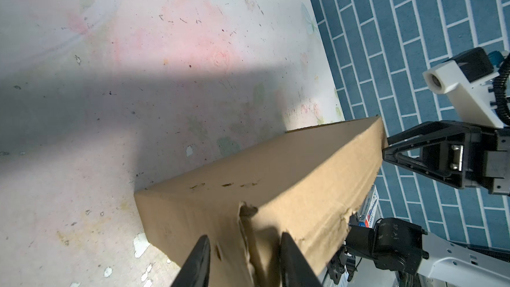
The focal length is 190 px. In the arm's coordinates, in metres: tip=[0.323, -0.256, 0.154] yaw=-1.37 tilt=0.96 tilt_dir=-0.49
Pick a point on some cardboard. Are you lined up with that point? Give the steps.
Cardboard: pixel (295, 184)
Spot straight below the gripper: (240, 242)
Error right in the image ≈ 0.026 m
Error up in the image ≈ 0.025 m
Image right, in the arm's axes = (cos(yaw), sin(yaw)) = (cos(-1.37), sin(-1.37)) = (0.199, -0.980)
Image up, in the arm's axes = (-sin(yaw), cos(yaw)) = (0.980, 0.199)
Move = error right · image right + error up · image up = 0.026 · (0.199, -0.980) + 0.025 · (0.980, 0.199) = (0.030, -0.021) m
Target = tip + move = (0.323, -0.256) + (0.030, -0.021) = (0.353, -0.277) m
Length of the move = √(0.030² + (-0.021)²) = 0.037 m
Lined up (within 0.02 m)? 0.037 ≥ 0.02, so no
